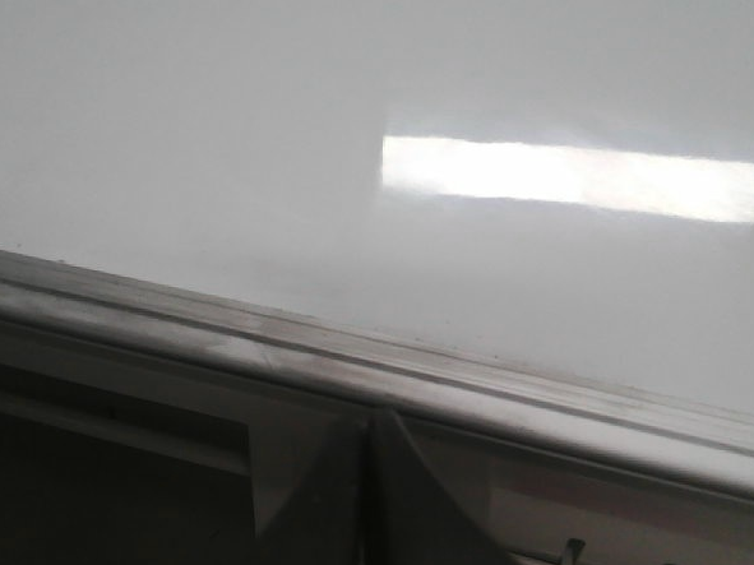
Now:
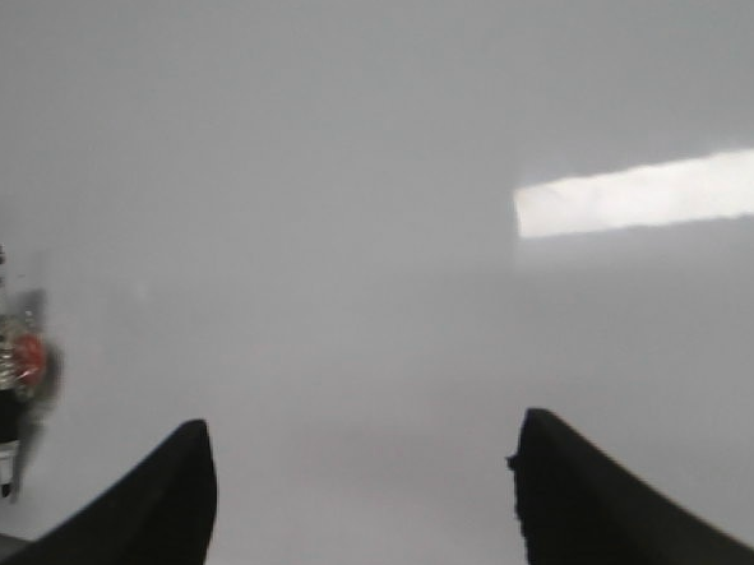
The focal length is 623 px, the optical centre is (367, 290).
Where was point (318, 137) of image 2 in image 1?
out of view
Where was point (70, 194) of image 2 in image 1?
out of view
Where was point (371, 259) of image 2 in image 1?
out of view
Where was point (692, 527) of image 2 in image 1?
on the gripper
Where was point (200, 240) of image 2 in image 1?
out of view
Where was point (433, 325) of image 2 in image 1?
out of view
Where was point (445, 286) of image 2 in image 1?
out of view
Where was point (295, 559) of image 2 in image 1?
[35, 215]
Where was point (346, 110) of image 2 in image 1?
out of view
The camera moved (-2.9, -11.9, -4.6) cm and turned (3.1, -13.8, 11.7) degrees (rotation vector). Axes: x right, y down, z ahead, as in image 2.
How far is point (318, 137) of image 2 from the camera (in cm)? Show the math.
In image 1: out of view, so can't triangulate
Depth ≈ 33.8 cm
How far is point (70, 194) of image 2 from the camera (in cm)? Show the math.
In image 1: out of view, so can't triangulate
Depth ≈ 39.9 cm
